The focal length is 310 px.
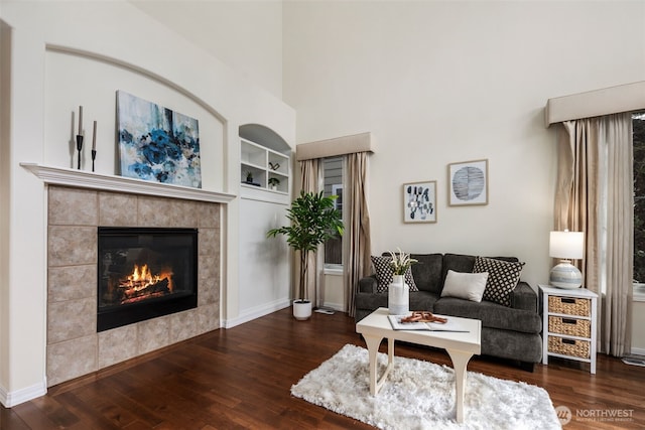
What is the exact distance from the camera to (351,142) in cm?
447

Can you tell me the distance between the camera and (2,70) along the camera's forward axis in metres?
2.27

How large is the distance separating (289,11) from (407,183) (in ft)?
12.2

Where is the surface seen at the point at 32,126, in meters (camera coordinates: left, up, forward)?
(2.16, 0.66, 2.32)

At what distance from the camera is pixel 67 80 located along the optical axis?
260cm

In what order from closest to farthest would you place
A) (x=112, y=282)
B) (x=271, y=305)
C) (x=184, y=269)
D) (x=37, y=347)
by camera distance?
(x=37, y=347) → (x=112, y=282) → (x=184, y=269) → (x=271, y=305)

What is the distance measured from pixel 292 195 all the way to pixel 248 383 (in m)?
3.15

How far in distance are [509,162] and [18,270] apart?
4.71m

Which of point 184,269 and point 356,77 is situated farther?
point 356,77

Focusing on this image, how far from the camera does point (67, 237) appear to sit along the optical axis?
2.51 meters

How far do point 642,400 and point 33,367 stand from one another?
4.45 meters

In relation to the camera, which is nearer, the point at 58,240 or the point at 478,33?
the point at 58,240

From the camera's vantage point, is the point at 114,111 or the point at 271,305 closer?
the point at 114,111

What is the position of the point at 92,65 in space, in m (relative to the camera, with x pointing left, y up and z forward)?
(2.04, 1.32, 2.76)

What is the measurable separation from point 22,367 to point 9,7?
2.56 meters

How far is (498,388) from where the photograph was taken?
2.35 metres

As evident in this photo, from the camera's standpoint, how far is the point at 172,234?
3344mm

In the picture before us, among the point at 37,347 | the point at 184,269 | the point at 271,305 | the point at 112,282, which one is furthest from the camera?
the point at 271,305

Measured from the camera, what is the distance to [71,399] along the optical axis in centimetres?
225

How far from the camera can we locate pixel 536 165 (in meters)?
3.53

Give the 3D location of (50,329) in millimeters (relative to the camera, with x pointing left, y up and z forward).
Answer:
(2101, -889, 2408)

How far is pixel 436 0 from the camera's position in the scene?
4141 mm

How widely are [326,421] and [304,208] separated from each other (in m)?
2.74
